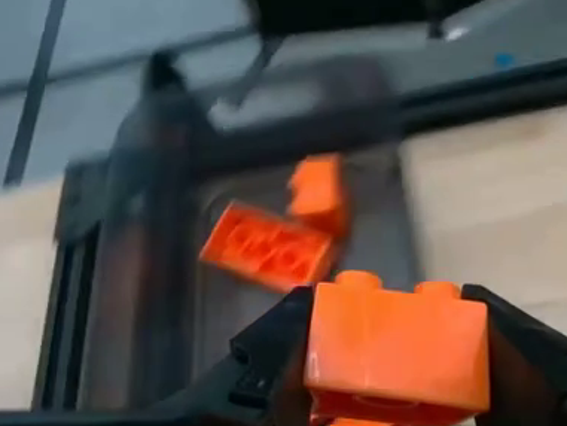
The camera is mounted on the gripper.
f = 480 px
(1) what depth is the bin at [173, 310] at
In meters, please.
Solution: 0.280 m
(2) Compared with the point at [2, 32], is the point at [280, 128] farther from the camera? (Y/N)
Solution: N
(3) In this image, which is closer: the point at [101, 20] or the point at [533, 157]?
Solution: the point at [533, 157]
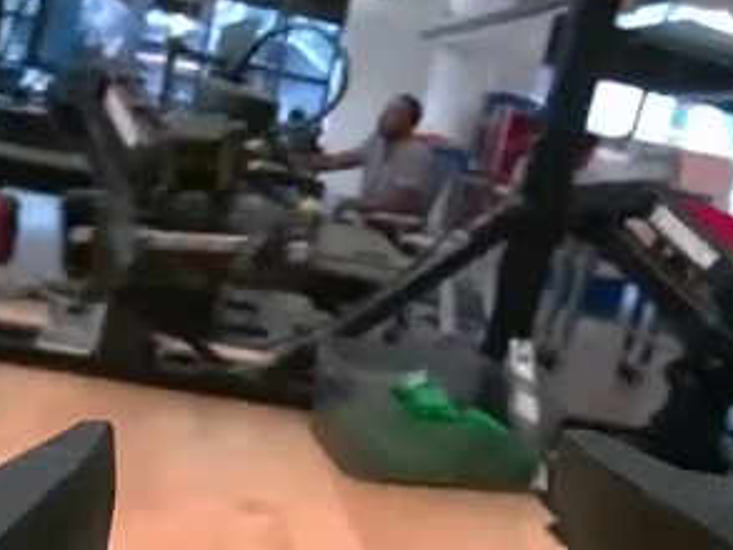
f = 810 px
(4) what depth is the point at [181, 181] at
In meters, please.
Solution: 0.581 m
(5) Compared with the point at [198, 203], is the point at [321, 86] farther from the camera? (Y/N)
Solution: Y
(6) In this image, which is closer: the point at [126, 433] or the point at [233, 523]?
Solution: the point at [233, 523]
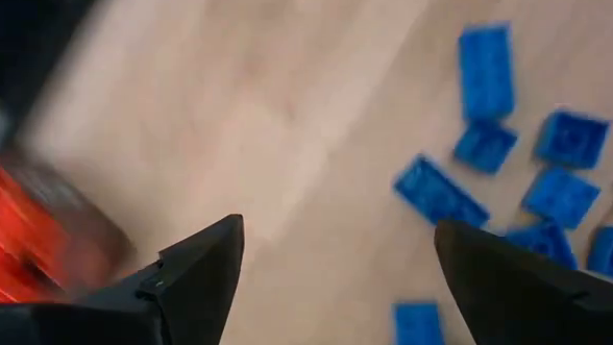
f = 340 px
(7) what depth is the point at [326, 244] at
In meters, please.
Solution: 0.282 m
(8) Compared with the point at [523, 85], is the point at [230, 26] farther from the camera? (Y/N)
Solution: Y
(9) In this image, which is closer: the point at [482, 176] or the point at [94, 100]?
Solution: the point at [482, 176]
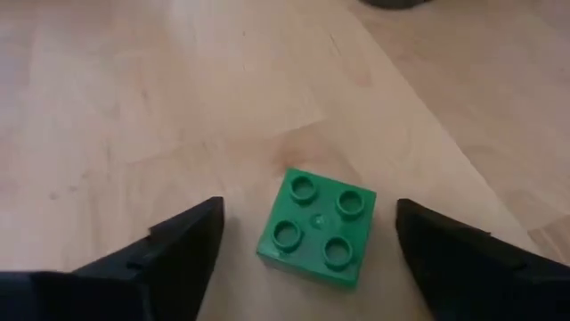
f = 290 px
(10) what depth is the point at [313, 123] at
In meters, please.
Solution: 0.128 m
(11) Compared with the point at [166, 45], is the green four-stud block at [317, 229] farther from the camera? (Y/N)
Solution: N
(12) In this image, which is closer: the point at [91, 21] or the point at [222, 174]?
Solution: the point at [222, 174]
